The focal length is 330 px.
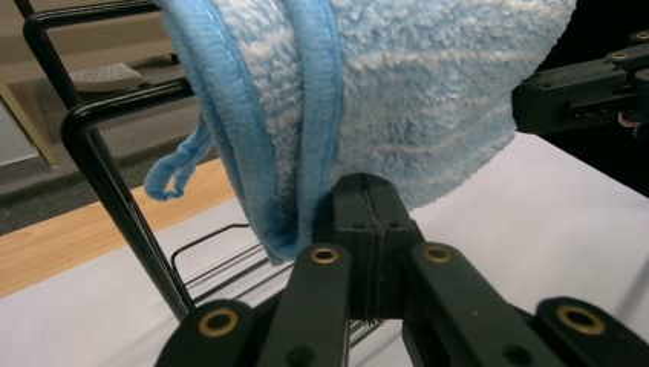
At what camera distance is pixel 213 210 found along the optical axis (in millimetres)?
375

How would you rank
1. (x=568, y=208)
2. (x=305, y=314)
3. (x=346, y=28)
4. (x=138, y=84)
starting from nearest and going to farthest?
(x=305, y=314)
(x=346, y=28)
(x=568, y=208)
(x=138, y=84)

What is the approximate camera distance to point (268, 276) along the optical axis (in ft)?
1.061

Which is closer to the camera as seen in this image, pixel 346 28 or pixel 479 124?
pixel 346 28

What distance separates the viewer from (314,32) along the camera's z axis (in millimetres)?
77

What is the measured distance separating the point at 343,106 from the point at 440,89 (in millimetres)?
31

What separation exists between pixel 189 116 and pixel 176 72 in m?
0.384

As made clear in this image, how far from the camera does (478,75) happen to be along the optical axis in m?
0.105

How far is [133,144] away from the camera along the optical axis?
4.366ft

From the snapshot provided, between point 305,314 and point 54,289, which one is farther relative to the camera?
point 54,289

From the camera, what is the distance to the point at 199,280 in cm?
31.2

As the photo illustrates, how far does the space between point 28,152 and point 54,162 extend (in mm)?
81

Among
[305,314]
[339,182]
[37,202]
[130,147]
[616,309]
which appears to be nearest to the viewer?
[305,314]

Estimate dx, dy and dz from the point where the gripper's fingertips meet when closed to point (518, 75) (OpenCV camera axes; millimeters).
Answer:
(60, -45, 6)

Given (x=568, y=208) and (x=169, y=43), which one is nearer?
(x=568, y=208)

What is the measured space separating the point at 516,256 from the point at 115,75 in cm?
168.9

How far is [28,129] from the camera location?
1.092m

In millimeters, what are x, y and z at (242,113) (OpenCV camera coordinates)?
(-19, -16, 77)

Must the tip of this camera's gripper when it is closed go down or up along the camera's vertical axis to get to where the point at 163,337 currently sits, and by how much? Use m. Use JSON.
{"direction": "down", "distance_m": 0.122}

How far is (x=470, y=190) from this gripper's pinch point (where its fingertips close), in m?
0.372

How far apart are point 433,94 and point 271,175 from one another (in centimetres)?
5.2

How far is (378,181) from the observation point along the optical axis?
101 mm

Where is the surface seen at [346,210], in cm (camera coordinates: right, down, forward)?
(0.6, 0.7, 8.7)

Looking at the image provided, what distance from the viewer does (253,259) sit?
0.334 m

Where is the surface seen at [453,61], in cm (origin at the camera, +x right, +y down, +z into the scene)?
(4.2, -3.9, 10.7)

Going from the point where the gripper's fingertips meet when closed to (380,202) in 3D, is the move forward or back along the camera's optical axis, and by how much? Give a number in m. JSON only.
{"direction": "back", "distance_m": 0.023}

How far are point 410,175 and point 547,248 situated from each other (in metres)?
0.357
